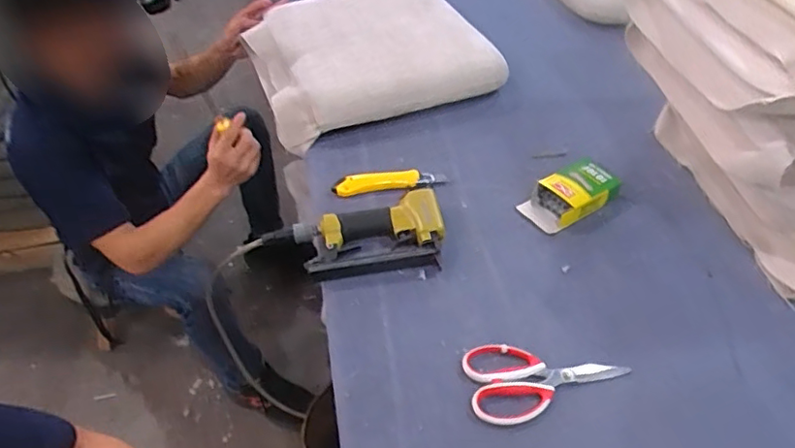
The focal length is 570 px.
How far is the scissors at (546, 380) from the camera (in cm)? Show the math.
Edges: (468, 350), (615, 378)
Physical size across the line of sight ~ 17.5 cm
Size in the image = sqrt((615 - 468)**2 + (378 - 350)**2) = 150 px
Depth = focal length * physical size / size in the image = 570 * 17.5 / 150 = 66.5 cm
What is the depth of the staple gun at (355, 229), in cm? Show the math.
Edges: (312, 241), (445, 225)
Physical size across the line of sight ~ 18.5 cm
Size in the image = sqrt((445 - 312)**2 + (241 - 225)**2) = 134 px
Depth = focal length * physical size / size in the image = 570 * 18.5 / 134 = 78.7 cm
